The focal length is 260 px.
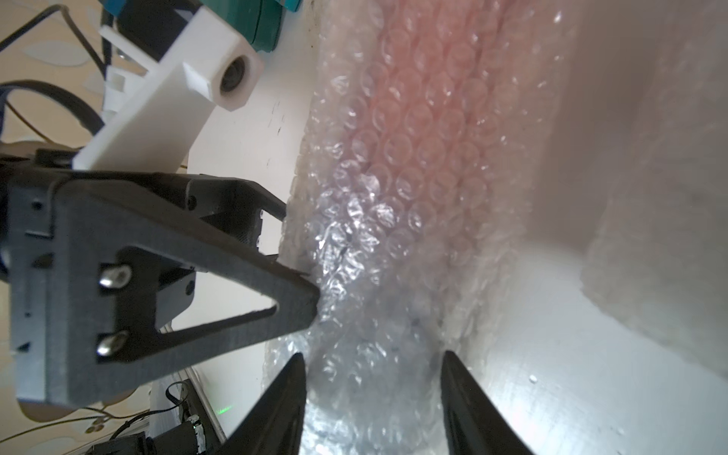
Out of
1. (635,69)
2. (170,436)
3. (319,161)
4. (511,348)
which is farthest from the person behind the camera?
(170,436)

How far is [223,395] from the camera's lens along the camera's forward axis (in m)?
0.370

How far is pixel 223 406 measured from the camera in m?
0.373

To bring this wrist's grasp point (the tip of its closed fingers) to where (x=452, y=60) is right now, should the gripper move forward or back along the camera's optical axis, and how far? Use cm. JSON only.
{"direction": "back", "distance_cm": 1.9}

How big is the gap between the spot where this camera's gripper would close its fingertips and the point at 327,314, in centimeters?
2.5

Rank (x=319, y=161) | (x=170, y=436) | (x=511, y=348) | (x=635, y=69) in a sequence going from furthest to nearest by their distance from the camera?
(x=170, y=436) > (x=511, y=348) > (x=635, y=69) > (x=319, y=161)

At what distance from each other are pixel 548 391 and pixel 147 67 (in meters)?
0.240

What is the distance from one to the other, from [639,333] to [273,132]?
322 millimetres

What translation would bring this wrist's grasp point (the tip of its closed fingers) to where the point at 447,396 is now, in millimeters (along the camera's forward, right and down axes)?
(-8, 27, 5)

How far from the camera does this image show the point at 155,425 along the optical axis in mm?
440

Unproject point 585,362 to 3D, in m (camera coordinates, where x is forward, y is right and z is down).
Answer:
(0.124, 0.106, 0.063)

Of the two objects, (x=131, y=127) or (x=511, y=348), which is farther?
(x=511, y=348)

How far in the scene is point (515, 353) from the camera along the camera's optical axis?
14.2 cm

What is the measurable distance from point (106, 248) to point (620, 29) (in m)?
0.222

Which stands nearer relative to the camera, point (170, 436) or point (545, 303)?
point (545, 303)

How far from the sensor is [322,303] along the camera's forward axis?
0.326 feet

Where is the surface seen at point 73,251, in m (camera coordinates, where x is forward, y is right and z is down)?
(0.077, -0.090, 0.008)

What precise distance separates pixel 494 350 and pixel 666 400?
0.067 metres

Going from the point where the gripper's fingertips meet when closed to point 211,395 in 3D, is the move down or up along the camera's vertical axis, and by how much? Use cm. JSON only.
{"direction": "down", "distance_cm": 20.2}

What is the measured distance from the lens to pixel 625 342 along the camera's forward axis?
116 millimetres

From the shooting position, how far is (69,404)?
84 mm

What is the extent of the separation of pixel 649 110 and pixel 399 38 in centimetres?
11.9

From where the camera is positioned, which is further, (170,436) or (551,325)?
(170,436)

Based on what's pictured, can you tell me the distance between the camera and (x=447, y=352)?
0.093 m

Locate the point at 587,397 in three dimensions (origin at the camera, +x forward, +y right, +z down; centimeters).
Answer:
(12.3, 10.7, 7.9)

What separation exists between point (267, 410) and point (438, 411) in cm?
6.5

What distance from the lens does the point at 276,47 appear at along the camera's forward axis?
0.285 m
